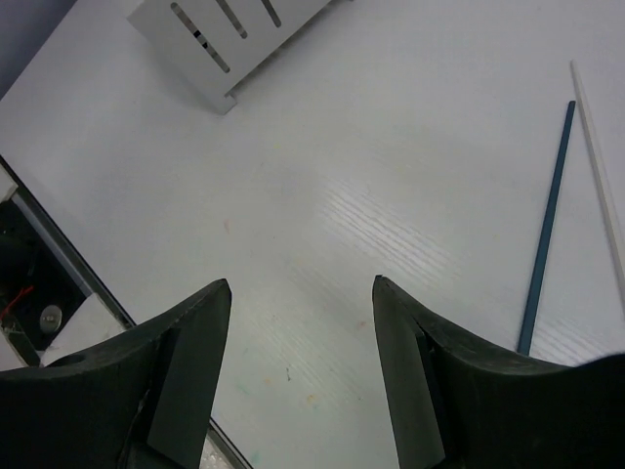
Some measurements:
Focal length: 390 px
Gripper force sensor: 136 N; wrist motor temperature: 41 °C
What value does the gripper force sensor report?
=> The gripper force sensor reports 136 N.
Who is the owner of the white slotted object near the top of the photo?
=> The photo does not show who owns the white slotted object.
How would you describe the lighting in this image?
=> Rather dim and muted
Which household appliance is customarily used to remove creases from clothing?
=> An iron
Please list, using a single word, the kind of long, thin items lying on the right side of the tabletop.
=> Sticks
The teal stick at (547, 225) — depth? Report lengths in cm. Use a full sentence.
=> The teal stick at (547, 225) has a depth from the camera of 25.8 cm.
